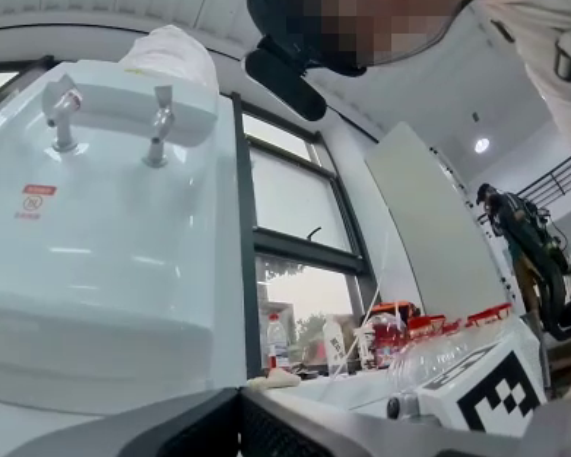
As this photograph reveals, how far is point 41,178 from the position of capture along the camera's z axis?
0.138 metres

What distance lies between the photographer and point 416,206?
1.341 m

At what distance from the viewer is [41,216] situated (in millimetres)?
122

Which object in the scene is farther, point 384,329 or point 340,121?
point 340,121

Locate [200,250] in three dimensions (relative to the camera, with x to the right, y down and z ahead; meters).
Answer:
(-0.072, 0.017, 0.179)

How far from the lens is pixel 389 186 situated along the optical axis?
60.78 inches

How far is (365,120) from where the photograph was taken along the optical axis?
2.556m

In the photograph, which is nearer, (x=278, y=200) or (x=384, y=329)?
(x=384, y=329)

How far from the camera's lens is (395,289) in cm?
126.5

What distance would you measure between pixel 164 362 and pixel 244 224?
94.5 centimetres

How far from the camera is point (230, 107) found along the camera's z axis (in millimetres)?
346

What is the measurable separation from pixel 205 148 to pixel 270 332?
0.571 meters

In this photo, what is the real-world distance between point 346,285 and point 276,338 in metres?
0.920

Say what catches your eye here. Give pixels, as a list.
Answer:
- tall white plastic water dispenser (53, 247)

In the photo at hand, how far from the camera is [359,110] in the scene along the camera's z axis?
8.297 feet

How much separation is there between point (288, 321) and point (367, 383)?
48.5 cm

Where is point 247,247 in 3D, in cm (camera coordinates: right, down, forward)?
(-16.4, 8.0, 95.9)

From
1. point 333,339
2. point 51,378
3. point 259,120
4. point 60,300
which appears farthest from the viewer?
point 259,120
